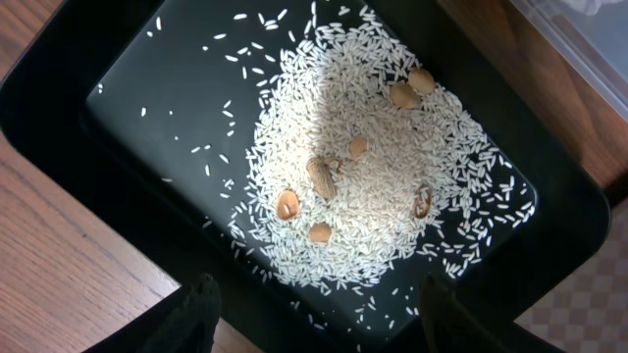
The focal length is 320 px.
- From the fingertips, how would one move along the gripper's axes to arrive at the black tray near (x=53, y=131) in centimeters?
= left: 14.3, up: 1.9 and forward: 9.4
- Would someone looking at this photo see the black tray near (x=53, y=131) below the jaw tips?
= no
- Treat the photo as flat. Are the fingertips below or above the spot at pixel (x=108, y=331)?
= above
